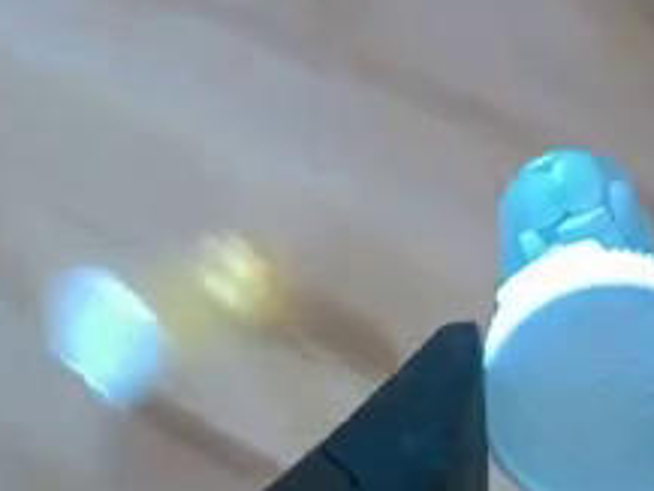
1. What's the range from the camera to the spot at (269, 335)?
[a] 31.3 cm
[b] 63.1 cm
[a]
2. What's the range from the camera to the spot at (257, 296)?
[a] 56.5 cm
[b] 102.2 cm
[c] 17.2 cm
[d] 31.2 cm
[d]
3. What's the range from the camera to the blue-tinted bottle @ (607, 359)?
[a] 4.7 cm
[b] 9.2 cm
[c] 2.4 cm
[b]
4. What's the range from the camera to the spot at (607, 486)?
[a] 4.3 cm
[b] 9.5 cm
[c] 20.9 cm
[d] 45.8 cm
[b]
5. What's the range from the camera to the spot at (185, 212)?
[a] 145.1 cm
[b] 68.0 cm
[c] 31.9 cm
[c]
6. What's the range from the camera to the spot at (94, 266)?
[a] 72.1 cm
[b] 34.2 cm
[b]
